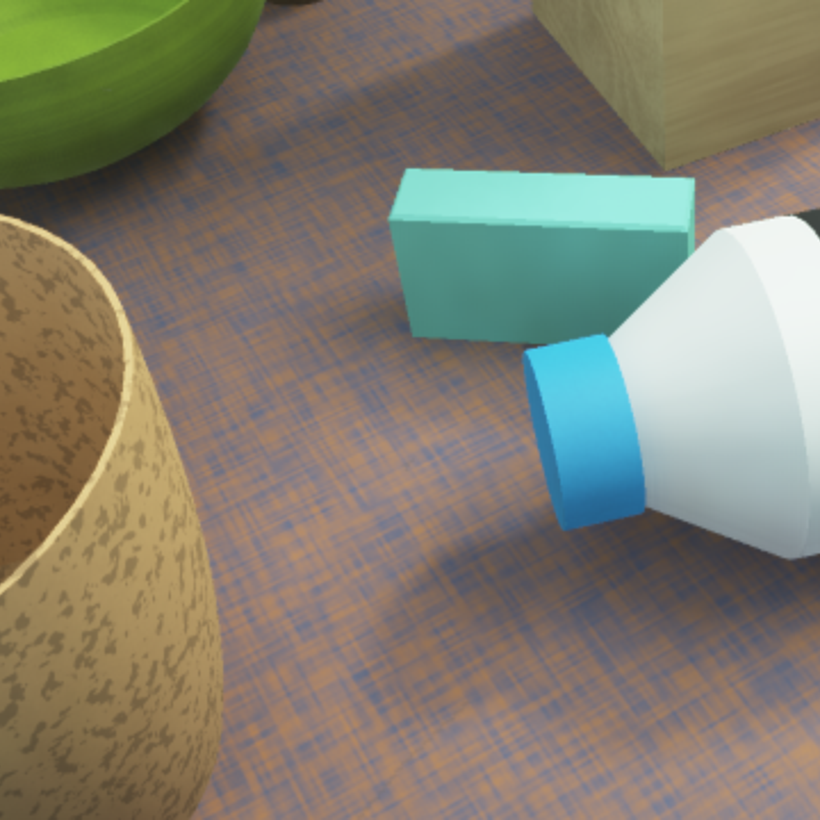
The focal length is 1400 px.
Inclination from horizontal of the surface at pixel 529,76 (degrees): 0
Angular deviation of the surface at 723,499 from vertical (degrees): 2
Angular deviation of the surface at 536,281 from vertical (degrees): 0
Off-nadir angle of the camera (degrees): 43
